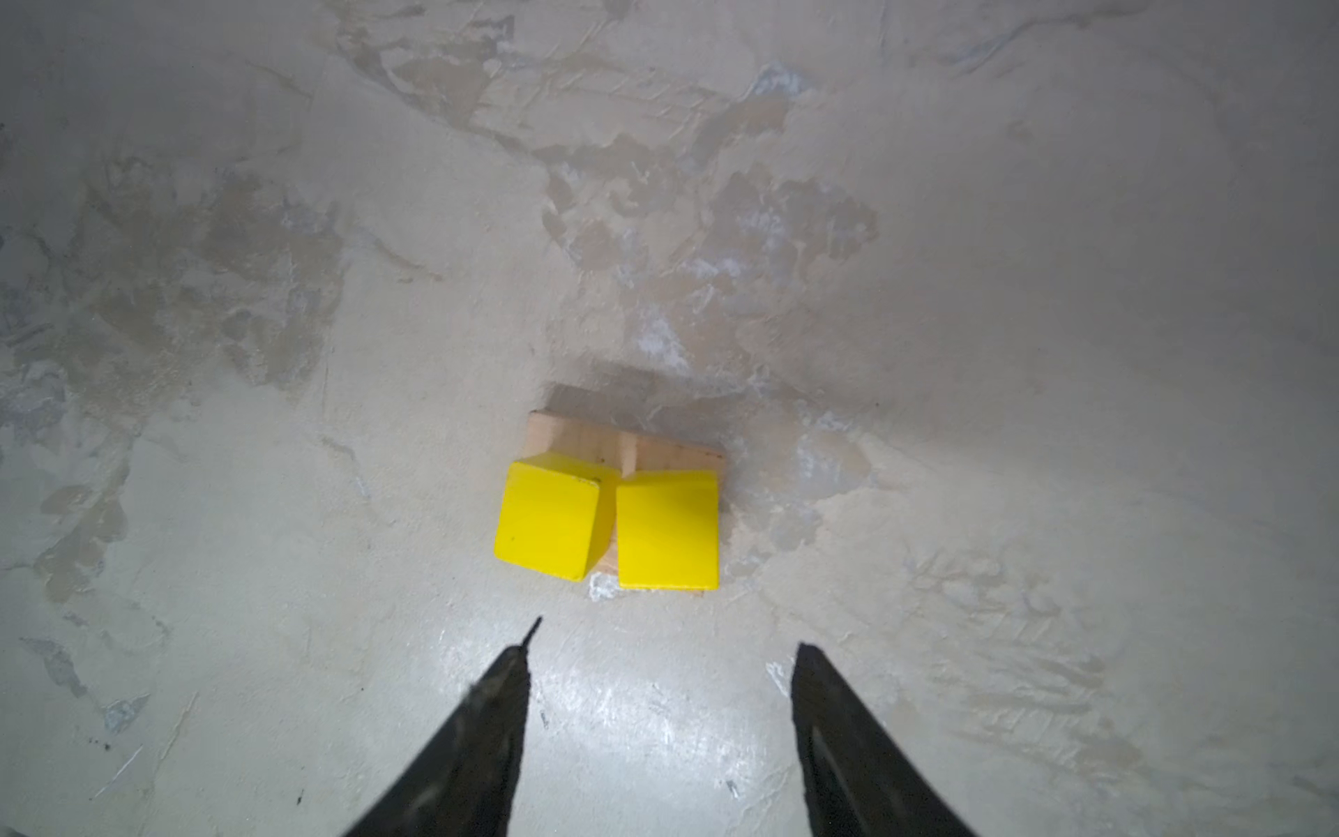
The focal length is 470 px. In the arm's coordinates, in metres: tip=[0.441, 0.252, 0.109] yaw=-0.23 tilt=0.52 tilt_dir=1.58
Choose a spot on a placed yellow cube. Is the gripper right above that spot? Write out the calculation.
Placed yellow cube: pixel (667, 501)
Where the gripper would land: (677, 602)
Offset right in the image ~ -0.003 m
Offset up in the image ~ 0.028 m
Image right, in the arm's axes = (cos(yaw), sin(yaw)) = (cos(-0.23), sin(-0.23)) = (0.974, -0.228)
Image up, in the arm's axes = (-sin(yaw), cos(yaw)) = (0.228, 0.974)
Move = offset right * image right + offset up * image up = -0.003 * (0.974, -0.228) + 0.028 * (0.228, 0.974) = (0.003, 0.028) m
Goal = tip + move = (0.441, 0.252) + (0.003, 0.028) = (0.444, 0.280) m
Distance to move = sqrt(0.003**2 + 0.028**2) = 0.028 m
Lined up (within 0.02 m)? 0.028 >= 0.02, so no
